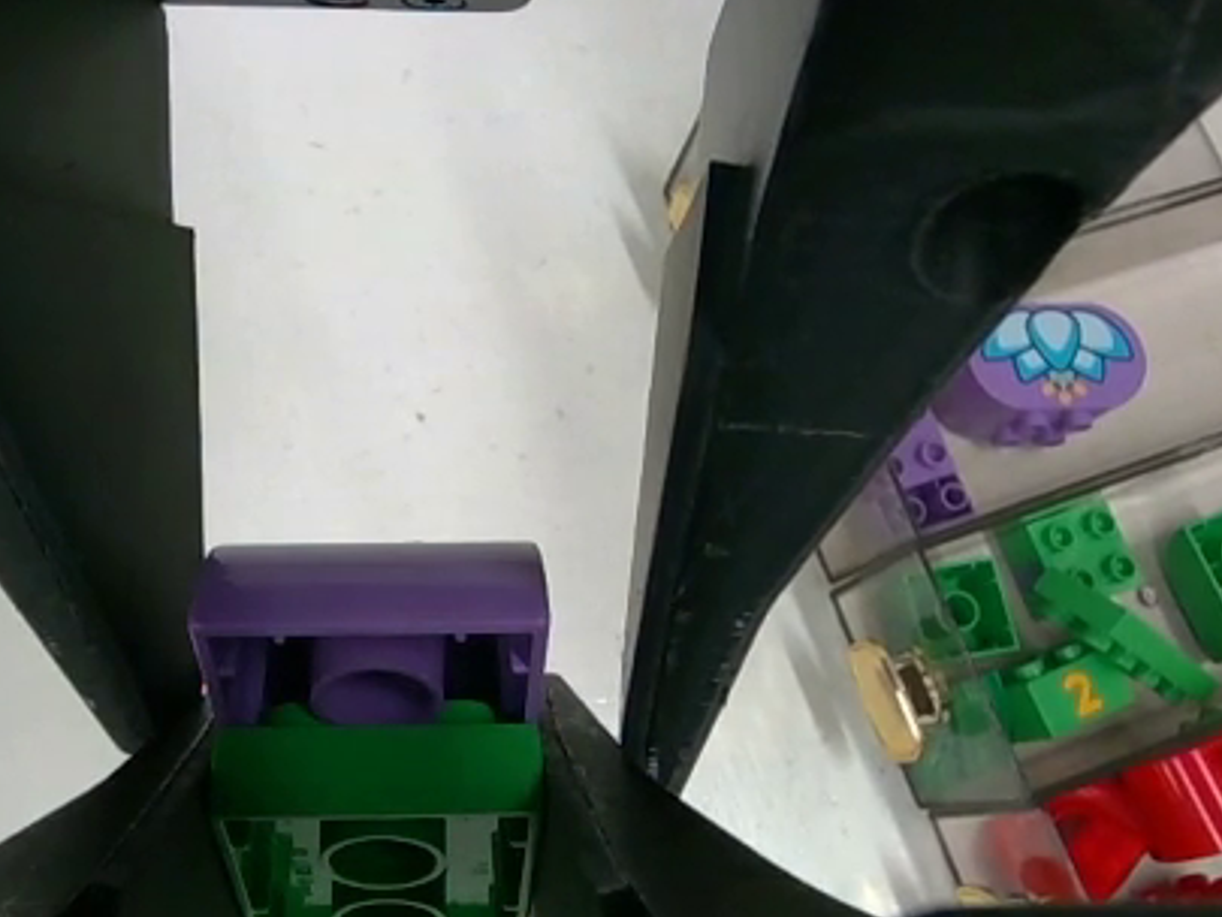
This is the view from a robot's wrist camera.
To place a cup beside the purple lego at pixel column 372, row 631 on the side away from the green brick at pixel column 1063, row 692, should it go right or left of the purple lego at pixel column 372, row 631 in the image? left
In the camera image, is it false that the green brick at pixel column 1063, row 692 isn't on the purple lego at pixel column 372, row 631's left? no
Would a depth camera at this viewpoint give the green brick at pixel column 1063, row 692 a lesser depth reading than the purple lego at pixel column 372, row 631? no
